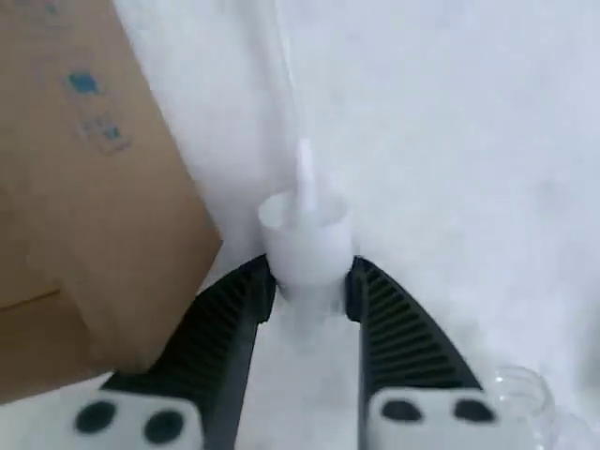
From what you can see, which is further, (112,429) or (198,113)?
(198,113)

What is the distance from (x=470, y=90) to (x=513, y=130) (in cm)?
1.5

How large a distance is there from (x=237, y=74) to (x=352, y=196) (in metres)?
0.042

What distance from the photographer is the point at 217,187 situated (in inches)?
4.48

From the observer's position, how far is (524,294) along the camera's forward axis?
12.3 centimetres

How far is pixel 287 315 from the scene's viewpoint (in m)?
0.130

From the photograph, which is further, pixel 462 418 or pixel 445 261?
pixel 445 261

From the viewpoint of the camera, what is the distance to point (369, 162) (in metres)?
0.108

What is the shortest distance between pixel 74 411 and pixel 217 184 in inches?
2.40

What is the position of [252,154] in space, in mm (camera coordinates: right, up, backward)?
(-15, 18, -109)

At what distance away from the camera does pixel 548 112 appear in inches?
3.97

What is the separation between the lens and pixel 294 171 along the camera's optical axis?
0.111m

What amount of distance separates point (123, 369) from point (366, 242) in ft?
0.221

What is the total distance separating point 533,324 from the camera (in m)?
0.127

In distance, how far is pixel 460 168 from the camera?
0.108 meters

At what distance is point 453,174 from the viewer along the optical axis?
0.357ft

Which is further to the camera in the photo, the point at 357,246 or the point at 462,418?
the point at 357,246

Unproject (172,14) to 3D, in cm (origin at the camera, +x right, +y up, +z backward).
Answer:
(-3.1, 4.8, -9.7)

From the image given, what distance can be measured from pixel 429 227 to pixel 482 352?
0.048 m

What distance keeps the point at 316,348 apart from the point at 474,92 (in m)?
0.087

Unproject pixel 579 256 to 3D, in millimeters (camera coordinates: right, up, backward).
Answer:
(74, -9, -116)
